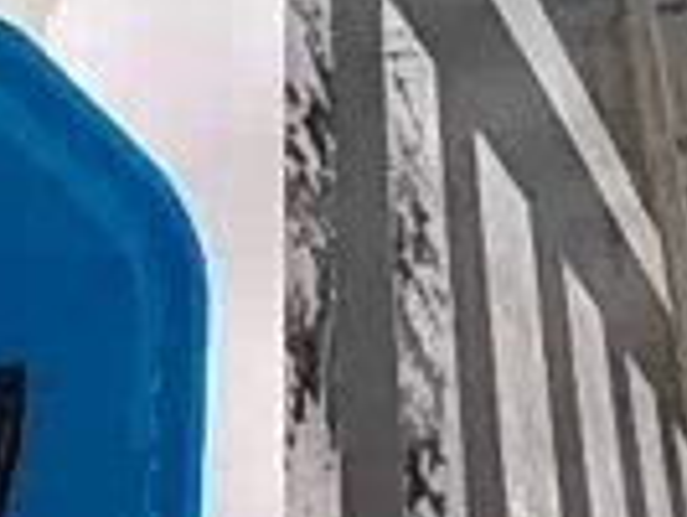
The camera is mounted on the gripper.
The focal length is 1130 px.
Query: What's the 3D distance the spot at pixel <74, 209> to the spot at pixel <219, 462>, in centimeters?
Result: 17.5 cm
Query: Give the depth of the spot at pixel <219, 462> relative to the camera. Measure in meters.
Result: 0.387 m
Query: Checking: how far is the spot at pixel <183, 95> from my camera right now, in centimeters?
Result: 43.6 cm
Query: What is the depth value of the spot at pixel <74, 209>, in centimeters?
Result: 23.3 cm
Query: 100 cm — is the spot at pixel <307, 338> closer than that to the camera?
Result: No
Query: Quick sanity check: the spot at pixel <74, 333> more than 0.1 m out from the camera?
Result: Yes
